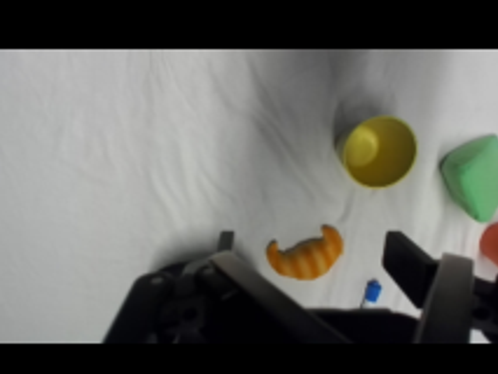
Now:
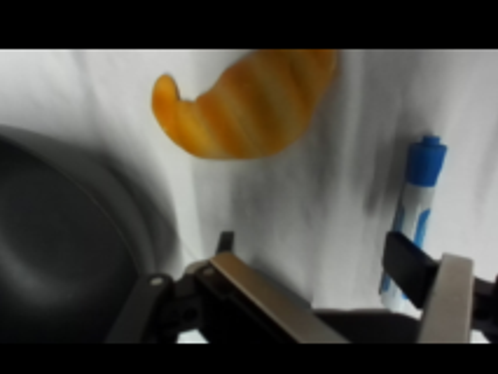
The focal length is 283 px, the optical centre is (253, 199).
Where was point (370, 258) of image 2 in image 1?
hidden
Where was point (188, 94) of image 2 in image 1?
[281, 247]
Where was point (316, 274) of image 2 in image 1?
hidden
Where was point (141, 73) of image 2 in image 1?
[265, 237]
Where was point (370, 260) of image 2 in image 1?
hidden
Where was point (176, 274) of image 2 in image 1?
hidden
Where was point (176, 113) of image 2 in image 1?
[277, 256]
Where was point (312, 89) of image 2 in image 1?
[331, 260]
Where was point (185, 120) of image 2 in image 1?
[281, 261]
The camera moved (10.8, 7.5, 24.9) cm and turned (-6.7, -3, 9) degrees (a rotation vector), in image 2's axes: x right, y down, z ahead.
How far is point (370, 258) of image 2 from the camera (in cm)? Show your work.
Match in image 1: hidden, so can't triangulate
Depth by eye: about 19.9 cm
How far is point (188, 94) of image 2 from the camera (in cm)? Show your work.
Match in image 1: (281, 247)
Lens distortion: small
Corrected for the turn = (281, 247) rotated by (6.7, 3, -9) degrees = (300, 208)
Disparity in y = 208 - 94 = 114 px
Pixels from centre = 208 - 199 = 9 px
Depth = (focal length * move down - pixels from centre * move ahead) / disparity = (283 * 7.5 - 9 * 24.9) / 114 = (2122.5 - 224.1) / 114 = 1898.4 / 114 = 16.7 cm
